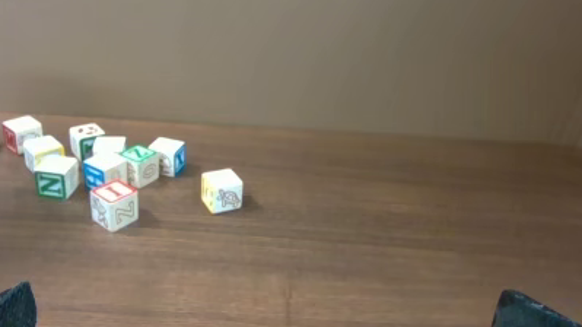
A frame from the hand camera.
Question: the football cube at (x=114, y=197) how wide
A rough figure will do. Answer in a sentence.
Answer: A gripper closing on the football cube at (x=114, y=197) needs an opening of about 4 cm.

